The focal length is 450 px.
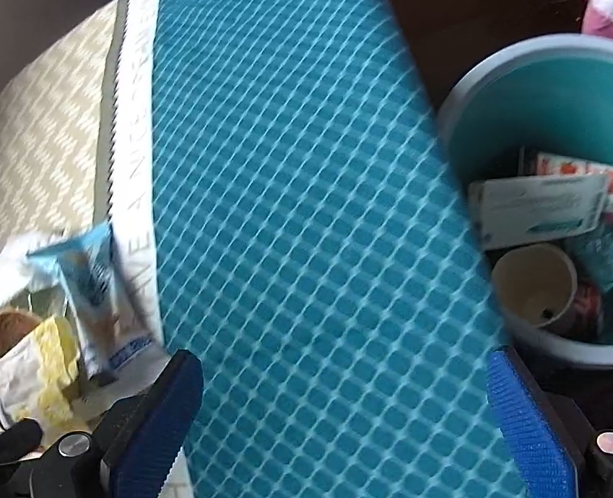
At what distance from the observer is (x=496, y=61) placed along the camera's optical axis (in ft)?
0.92

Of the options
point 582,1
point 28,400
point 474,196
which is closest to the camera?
point 28,400

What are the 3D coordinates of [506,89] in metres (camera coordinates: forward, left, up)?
(0.297, -0.150, 0.122)

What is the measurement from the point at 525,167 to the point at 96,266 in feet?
1.16

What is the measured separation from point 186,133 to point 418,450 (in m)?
0.25

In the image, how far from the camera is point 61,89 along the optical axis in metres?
0.41

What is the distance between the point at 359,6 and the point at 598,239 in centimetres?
30.6

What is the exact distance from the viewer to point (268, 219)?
24.9cm

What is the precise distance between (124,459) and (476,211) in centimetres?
29.0

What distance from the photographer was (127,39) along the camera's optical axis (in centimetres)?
38.2

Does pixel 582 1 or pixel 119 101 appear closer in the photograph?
pixel 119 101

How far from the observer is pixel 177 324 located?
9.89 inches

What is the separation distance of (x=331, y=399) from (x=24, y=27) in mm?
948

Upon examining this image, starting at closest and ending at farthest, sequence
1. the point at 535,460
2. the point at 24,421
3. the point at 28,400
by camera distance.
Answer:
1. the point at 535,460
2. the point at 24,421
3. the point at 28,400

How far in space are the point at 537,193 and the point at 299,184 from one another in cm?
18.9

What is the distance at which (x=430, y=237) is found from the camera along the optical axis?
209mm

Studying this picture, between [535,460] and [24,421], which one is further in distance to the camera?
[24,421]

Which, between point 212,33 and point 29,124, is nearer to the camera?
point 212,33

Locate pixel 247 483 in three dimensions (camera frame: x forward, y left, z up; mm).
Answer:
(208, 33, -122)

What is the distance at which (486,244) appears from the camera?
32.5 cm

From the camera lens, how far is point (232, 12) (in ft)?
1.07

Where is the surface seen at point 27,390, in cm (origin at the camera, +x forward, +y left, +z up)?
(22.3, 17.2, -8.6)

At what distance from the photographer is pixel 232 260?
250mm
